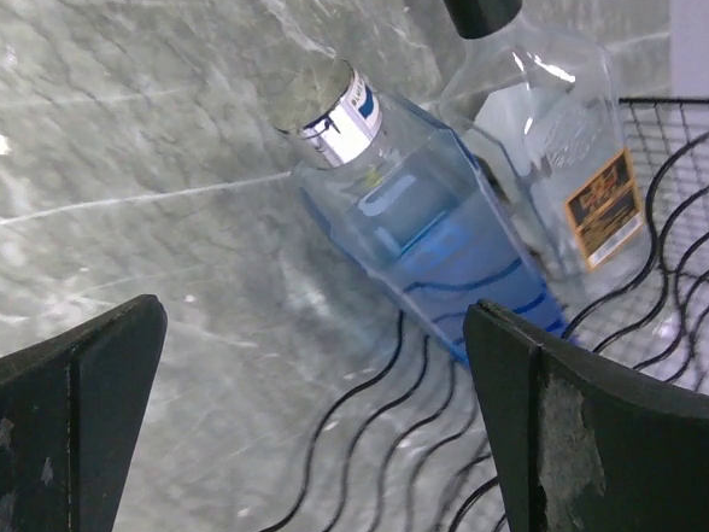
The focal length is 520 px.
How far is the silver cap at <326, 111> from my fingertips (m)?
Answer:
0.064
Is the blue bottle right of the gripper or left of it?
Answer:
right
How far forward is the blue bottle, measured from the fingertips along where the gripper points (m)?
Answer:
0.054
